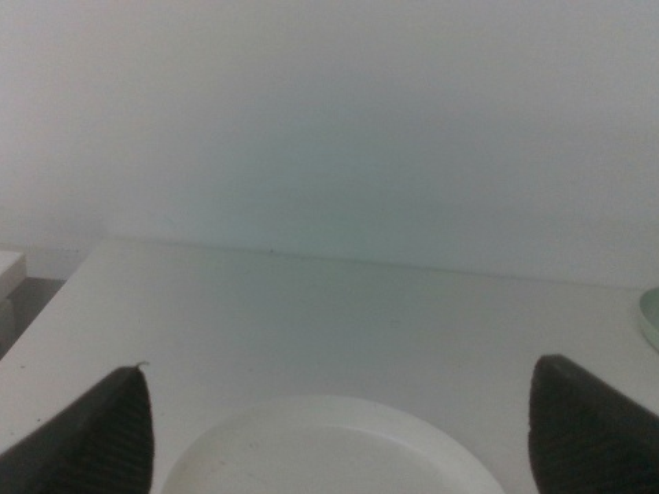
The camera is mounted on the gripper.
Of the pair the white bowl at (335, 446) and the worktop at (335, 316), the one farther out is the worktop.
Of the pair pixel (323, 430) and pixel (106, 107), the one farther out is pixel (106, 107).
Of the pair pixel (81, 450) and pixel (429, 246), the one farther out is pixel (429, 246).
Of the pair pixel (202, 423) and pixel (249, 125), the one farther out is pixel (249, 125).
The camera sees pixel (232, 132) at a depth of 23.9 in.
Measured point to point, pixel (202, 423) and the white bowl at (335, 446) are 3.5 in apart.
